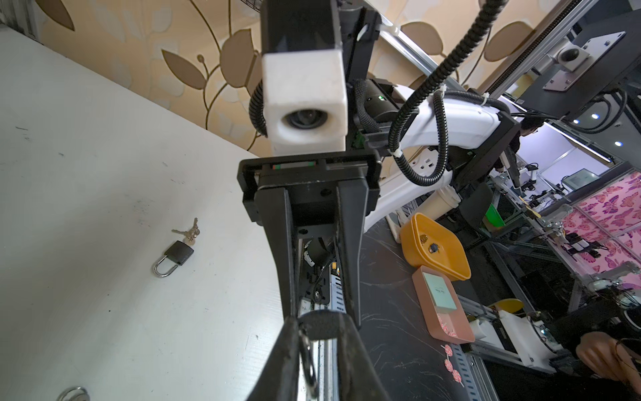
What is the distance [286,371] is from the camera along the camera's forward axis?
0.065m

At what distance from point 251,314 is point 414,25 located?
65.3 centimetres

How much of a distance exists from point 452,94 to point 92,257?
550 mm

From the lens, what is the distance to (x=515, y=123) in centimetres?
31.5

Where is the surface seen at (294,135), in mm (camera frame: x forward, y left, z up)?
(100, 11, 27)

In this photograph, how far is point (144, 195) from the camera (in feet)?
1.318

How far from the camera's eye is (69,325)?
0.860ft

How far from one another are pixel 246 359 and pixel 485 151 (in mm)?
471

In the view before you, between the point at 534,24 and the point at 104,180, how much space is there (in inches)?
36.47

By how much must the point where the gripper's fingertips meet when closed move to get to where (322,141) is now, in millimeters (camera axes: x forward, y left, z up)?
(9, -2, 76)

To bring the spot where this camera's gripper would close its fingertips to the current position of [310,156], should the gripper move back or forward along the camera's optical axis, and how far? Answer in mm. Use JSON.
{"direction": "forward", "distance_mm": 60}

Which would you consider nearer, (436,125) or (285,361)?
(285,361)

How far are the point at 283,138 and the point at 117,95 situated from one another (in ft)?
2.098

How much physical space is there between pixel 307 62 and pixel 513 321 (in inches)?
39.99

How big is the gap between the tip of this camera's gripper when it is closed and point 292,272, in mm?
38

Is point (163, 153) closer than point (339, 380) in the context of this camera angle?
No

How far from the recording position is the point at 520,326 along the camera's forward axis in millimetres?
726

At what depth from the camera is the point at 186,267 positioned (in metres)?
0.366

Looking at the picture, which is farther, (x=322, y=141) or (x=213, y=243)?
(x=213, y=243)

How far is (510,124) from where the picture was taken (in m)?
0.317

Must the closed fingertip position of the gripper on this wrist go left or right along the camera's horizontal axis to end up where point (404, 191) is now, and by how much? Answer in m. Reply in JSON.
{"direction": "right", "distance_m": 0.152}

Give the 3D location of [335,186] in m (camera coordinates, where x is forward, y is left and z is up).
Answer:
(0.147, -0.010, 0.008)

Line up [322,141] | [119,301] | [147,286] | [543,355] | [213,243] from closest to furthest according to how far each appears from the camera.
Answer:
1. [322,141]
2. [119,301]
3. [147,286]
4. [213,243]
5. [543,355]

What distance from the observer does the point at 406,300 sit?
599 millimetres

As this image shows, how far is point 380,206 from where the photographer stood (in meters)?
0.404

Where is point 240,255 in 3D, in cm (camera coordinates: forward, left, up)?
(43.0, 15.3, -10.0)

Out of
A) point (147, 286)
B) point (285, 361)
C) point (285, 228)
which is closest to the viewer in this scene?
point (285, 361)
